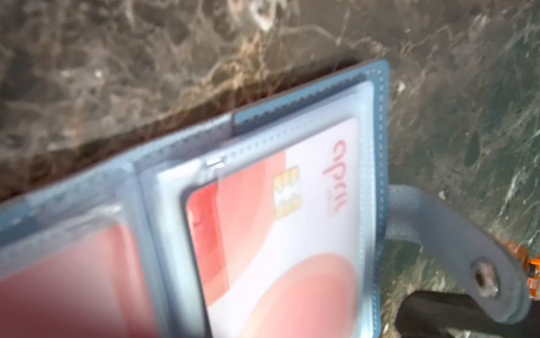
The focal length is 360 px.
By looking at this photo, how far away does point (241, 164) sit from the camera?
0.08m

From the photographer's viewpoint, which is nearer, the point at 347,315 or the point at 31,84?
the point at 31,84

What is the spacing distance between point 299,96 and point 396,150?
6.3 centimetres

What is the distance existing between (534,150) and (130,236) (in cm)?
27.6

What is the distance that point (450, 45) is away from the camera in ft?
0.49

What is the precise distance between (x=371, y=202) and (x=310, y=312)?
0.04m

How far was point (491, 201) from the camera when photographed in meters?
0.23

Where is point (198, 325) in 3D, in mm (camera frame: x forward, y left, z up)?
(80, 17, -34)

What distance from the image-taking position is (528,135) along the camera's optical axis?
24.3 cm

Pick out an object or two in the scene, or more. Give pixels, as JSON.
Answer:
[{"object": "clear sleeve", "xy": [215, 294]}]

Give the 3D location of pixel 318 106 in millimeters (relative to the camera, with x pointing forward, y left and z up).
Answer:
(93, -11, 14)

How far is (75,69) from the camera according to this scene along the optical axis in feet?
0.20

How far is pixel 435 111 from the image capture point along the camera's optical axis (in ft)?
0.51

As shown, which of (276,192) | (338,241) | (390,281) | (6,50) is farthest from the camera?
(390,281)

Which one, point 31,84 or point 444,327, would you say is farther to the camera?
point 444,327

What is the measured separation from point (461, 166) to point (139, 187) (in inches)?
6.52

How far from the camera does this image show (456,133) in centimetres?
17.4

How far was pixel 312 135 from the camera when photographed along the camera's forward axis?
0.09m
